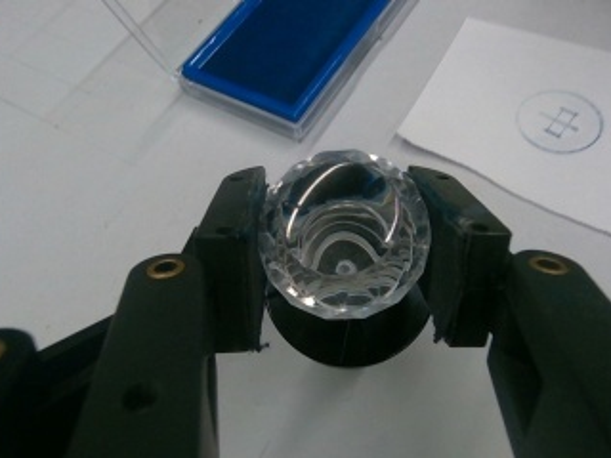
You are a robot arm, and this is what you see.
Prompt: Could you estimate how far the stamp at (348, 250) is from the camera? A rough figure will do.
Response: The camera is 10 cm from the stamp at (348, 250).

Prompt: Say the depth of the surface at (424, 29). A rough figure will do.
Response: Looks like 24 cm.

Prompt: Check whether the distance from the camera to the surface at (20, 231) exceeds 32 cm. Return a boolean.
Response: False

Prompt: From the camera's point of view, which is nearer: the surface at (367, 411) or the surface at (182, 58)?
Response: The surface at (367, 411) sits closer.

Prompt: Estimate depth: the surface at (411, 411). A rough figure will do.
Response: Looks like 16 cm.

